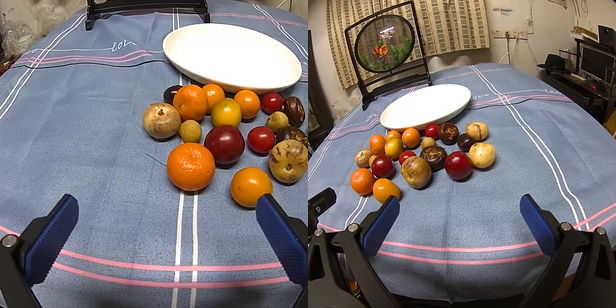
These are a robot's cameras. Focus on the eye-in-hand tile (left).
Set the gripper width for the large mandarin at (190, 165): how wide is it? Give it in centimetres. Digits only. 4.5
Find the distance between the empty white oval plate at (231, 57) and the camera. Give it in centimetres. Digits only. 38.2
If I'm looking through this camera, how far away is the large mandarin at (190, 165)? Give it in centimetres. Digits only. 18.7
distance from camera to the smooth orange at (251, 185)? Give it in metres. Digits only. 0.175
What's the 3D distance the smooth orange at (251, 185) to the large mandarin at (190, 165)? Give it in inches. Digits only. 2.2
